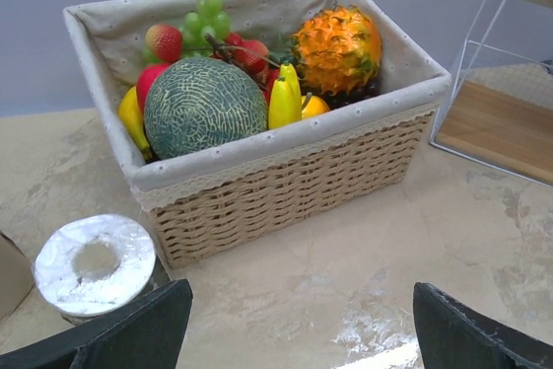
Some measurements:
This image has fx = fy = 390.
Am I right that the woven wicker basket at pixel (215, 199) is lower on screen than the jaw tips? No
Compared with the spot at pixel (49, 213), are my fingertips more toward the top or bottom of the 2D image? Bottom
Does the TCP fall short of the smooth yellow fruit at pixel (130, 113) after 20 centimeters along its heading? Yes
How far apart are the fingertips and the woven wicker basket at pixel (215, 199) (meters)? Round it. About 0.26 meters
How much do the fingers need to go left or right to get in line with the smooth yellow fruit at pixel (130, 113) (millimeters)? 210 millimeters left
